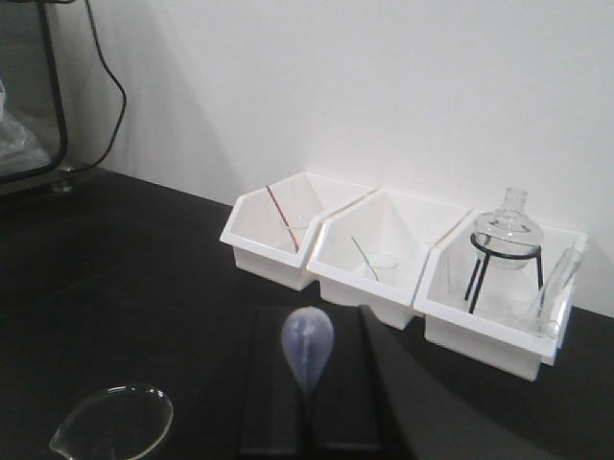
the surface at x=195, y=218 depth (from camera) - 95.2 cm
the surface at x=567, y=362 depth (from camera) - 56.2 cm
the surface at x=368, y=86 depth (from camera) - 76.0 cm
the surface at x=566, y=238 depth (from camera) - 64.6 cm
